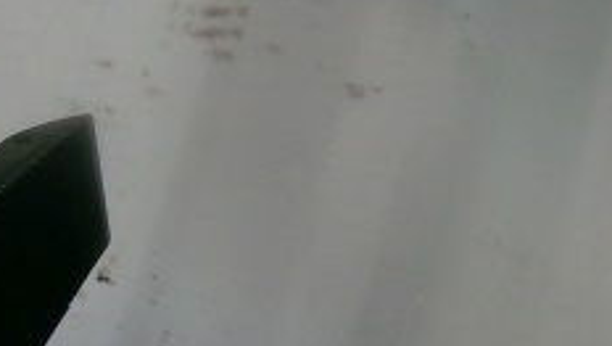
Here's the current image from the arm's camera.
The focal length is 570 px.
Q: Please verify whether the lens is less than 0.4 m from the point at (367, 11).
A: Yes
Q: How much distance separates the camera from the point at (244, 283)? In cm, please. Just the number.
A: 25.7
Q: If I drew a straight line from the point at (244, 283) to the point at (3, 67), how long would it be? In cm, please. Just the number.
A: 16.7
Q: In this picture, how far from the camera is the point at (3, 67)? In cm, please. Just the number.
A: 28.9
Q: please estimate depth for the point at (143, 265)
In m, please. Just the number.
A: 0.265
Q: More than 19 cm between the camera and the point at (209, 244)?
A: Yes
